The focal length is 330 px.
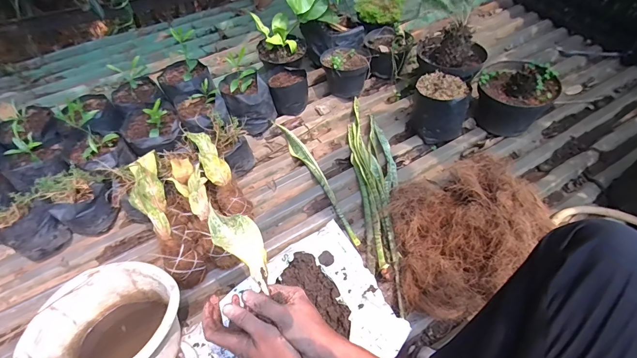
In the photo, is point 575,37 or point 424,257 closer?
point 424,257

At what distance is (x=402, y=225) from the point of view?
76.4 cm

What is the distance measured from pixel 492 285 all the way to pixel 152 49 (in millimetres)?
1502

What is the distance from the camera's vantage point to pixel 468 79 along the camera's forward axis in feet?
3.218

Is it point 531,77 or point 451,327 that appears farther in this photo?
point 531,77

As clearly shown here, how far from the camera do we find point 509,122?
3.320 feet

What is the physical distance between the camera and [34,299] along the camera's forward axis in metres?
0.797

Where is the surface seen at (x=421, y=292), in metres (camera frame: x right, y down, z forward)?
(0.210, 0.231, 0.675)

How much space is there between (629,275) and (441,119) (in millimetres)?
679

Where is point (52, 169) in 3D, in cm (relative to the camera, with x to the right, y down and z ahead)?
(-67.5, -2.4, 84.5)

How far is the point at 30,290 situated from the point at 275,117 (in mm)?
791

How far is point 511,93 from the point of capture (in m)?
0.953

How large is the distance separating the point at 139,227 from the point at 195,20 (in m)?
1.079

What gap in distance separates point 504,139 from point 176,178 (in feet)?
3.128

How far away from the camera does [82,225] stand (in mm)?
841

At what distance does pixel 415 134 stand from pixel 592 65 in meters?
0.870

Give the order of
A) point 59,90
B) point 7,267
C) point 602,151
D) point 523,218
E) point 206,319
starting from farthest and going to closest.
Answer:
point 59,90 > point 602,151 > point 7,267 > point 523,218 > point 206,319

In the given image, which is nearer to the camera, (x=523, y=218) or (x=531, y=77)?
(x=523, y=218)

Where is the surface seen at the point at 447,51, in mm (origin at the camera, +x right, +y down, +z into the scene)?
(399, -396, 1033)

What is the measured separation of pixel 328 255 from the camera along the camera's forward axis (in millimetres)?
744

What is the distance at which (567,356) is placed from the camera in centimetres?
36.1

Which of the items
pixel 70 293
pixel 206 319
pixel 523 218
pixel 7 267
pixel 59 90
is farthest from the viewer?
pixel 59 90

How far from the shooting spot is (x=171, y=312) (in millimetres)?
594
